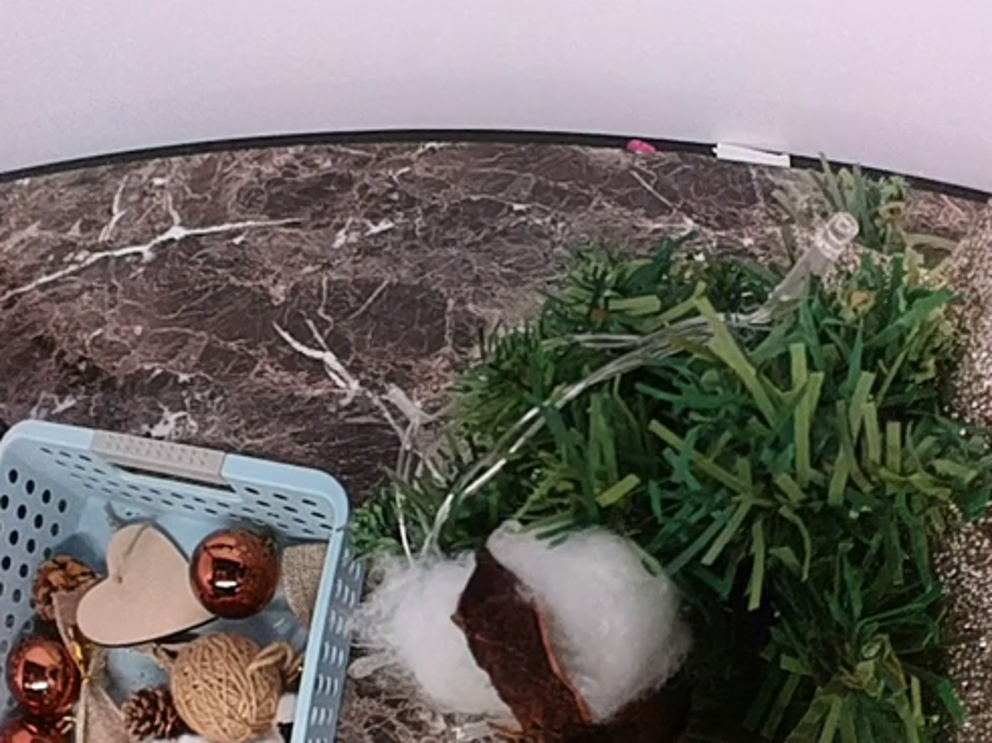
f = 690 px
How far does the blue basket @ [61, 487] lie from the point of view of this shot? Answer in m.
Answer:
0.324 m
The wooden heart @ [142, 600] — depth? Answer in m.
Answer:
0.314 m
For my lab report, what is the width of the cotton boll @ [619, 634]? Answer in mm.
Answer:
15 mm
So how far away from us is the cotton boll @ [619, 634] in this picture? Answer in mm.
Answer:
91 mm
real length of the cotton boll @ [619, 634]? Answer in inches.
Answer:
1.0 in
